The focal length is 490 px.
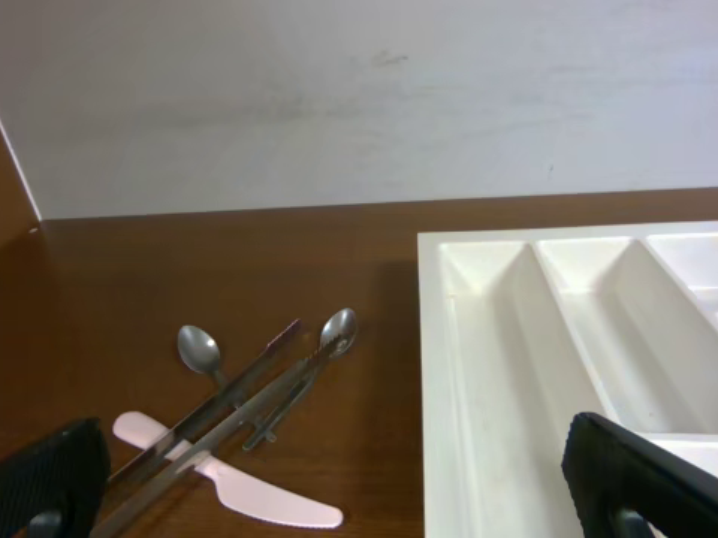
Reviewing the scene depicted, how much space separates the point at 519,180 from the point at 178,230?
418mm

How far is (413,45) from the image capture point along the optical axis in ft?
1.707

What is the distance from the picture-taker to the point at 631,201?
1.815ft

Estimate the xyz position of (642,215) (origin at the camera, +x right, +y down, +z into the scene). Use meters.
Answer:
(0.298, -0.056, 0.520)

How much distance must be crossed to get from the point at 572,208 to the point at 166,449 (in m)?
0.472

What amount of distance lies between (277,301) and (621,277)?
0.292 meters

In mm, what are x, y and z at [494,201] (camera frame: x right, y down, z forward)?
(161, -82, 588)

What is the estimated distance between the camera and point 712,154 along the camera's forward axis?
549 millimetres

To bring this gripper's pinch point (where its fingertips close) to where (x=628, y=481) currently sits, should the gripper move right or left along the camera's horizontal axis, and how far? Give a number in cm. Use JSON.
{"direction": "right", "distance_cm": 4.7}

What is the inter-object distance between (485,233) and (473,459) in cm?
19.5

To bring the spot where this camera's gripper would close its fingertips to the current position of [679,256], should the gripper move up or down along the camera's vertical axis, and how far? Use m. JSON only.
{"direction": "up", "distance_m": 0.044}

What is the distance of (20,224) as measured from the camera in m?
0.637

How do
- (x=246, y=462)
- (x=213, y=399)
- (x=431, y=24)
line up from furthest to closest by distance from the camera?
1. (x=431, y=24)
2. (x=213, y=399)
3. (x=246, y=462)

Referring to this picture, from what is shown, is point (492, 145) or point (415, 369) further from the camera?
point (492, 145)

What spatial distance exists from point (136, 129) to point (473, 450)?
21.17 inches

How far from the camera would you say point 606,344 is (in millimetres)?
360

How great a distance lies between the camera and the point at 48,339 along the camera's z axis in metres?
0.420

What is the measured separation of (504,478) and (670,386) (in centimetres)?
13.8

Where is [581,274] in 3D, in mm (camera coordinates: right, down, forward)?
(184, 4, 408)

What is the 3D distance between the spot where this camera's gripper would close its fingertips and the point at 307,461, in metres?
0.213

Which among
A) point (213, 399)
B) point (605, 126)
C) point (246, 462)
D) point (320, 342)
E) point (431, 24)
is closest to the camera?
point (246, 462)

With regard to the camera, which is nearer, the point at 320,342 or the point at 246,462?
the point at 246,462

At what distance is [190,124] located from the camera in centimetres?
58.2

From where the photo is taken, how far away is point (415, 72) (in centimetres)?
53.3

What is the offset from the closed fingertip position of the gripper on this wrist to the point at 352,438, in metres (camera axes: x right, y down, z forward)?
(0.000, 0.072, 0.207)

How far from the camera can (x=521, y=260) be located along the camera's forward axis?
1.318 ft
